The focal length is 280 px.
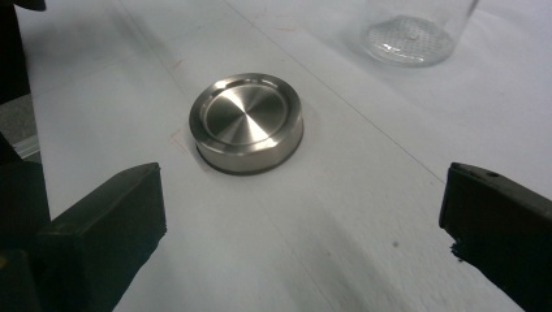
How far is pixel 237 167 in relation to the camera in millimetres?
167

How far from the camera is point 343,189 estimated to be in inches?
6.45

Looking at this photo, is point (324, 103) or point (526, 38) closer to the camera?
point (324, 103)

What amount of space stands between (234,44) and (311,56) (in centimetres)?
7.1

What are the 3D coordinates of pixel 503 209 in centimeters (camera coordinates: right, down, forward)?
(5.5, 1.3, 6.8)

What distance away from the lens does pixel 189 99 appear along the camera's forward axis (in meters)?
0.217

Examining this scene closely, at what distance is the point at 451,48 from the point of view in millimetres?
229

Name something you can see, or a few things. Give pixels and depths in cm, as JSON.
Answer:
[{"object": "jar", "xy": [410, 30], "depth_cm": 24.6}, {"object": "lid", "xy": [248, 121], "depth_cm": 17.6}]

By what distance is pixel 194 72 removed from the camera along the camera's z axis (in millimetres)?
236

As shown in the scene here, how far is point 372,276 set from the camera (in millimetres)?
136

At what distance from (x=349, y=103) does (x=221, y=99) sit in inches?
3.52

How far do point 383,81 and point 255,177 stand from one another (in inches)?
4.85

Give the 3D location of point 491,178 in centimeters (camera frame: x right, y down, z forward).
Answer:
(5.7, 0.6, 7.4)

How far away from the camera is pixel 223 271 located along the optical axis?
14.3 cm

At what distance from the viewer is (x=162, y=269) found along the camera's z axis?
0.146 metres

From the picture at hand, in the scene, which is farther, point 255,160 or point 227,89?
point 227,89

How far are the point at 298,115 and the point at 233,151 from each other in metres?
0.046

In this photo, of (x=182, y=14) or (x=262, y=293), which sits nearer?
(x=262, y=293)
